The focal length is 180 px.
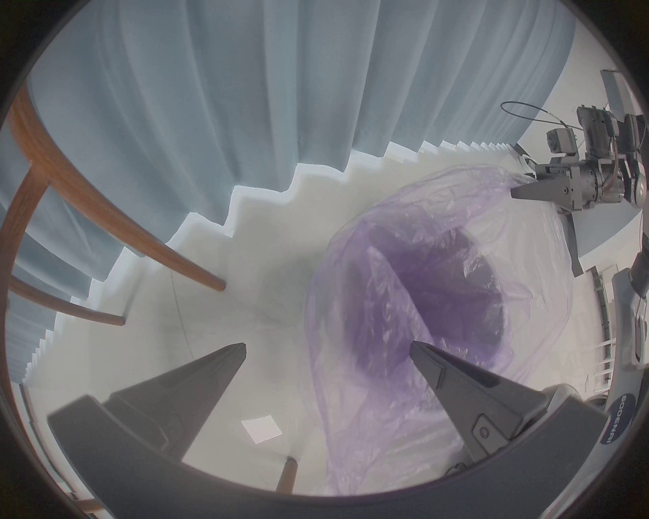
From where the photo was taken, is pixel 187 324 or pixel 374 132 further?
pixel 374 132

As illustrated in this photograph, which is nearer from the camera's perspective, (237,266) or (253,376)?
(253,376)

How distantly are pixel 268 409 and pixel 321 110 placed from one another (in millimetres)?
671

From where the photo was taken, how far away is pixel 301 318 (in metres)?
0.36

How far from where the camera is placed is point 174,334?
307 mm

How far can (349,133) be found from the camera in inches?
15.07

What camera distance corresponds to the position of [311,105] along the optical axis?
0.33 meters

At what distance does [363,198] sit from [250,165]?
33.1 cm

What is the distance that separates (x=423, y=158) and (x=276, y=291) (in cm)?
79.0

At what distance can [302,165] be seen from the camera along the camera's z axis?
20.15 inches

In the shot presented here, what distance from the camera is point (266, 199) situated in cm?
47.3

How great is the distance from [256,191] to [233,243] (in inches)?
6.94

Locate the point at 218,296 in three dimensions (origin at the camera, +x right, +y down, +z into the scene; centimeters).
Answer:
(-24.2, 8.4, 35.6)

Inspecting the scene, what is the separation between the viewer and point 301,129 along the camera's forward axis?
39.7cm

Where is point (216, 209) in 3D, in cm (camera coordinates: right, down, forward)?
(-25.0, -11.7, 35.4)

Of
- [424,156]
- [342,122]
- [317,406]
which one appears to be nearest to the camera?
[317,406]

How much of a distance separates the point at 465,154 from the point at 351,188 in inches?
33.05

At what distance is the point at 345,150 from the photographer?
43.0 cm

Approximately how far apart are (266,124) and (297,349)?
1.511 ft

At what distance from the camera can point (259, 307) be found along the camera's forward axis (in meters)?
0.36

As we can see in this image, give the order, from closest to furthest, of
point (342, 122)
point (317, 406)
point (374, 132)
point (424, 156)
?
point (317, 406)
point (342, 122)
point (374, 132)
point (424, 156)

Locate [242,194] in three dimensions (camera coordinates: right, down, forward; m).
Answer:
(-0.245, -0.195, 0.472)

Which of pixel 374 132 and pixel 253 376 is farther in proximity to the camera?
pixel 374 132
